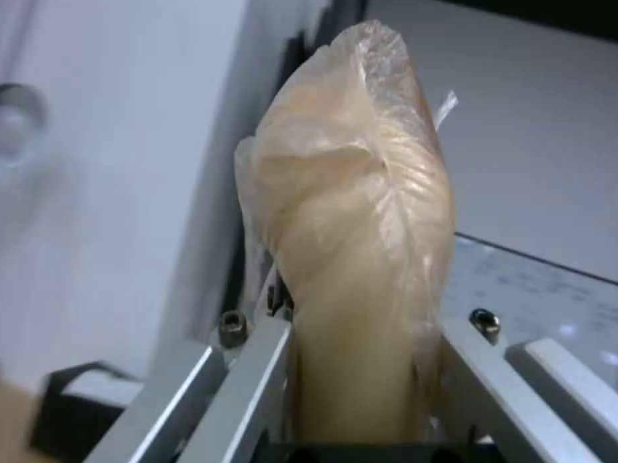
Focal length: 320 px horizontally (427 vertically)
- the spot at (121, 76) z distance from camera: 78.6 centimeters
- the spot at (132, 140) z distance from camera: 76.5 centimeters
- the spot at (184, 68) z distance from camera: 76.8 centimeters
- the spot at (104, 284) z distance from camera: 73.1 centimeters
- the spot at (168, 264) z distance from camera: 72.1 centimeters
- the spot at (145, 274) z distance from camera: 72.4 centimeters
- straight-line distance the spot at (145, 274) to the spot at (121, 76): 37.0 centimeters
